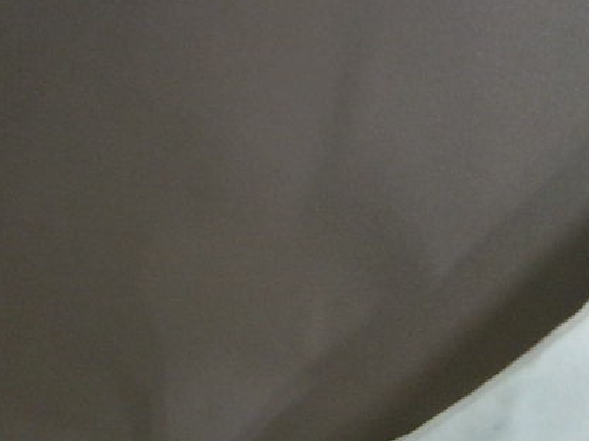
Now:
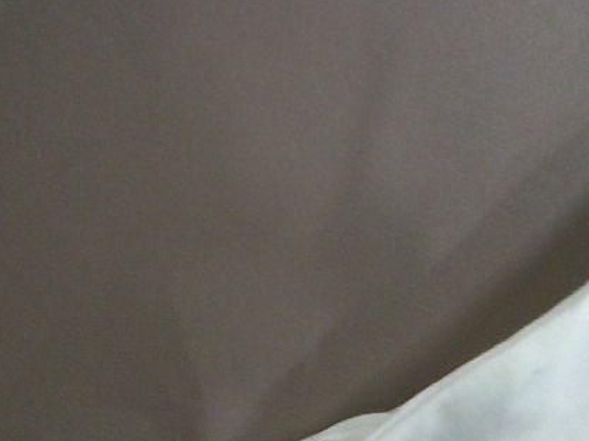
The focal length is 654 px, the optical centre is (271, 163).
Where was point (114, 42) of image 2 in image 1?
[96, 101]
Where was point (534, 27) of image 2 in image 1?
[497, 88]
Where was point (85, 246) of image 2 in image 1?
[65, 298]
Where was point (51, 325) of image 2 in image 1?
[31, 374]
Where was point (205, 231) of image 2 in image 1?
[182, 283]
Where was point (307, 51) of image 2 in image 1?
[280, 110]
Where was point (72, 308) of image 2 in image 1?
[52, 358]
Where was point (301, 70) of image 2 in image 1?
[275, 129]
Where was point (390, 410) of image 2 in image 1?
out of view
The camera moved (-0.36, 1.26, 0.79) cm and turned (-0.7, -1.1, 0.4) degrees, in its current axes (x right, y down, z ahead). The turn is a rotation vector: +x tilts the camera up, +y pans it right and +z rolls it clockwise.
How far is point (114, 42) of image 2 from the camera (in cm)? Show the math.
Match in image 1: (96, 101)
Lens distortion: small
Without the rotation = (96, 101) rotated by (0.7, 1.1, -0.4) degrees = (109, 94)
Parallax in y = 94 - 42 = 52 px
Pixels from centre = 94 - 163 = -69 px
Depth = (focal length * move down - pixels from centre * move ahead) / parallax = (654 * 1.26 - (-69) * 0.79) / 52 = (824.04 - (-54.51)) / 52 = 878.55 / 52 = 16.9 cm
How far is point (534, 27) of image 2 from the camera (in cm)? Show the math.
Match in image 1: (497, 88)
Lens distortion: small
Without the rotation = (497, 88) rotated by (0.7, 1.1, -0.4) degrees = (511, 78)
Parallax in y = 78 - 27 = 51 px
Pixels from centre = 78 - 163 = -85 px
Depth = (focal length * move down - pixels from centre * move ahead) / parallax = (654 * 1.26 - (-85) * 0.79) / 51 = (824.04 - (-67.15)) / 51 = 891.19 / 51 = 17.5 cm
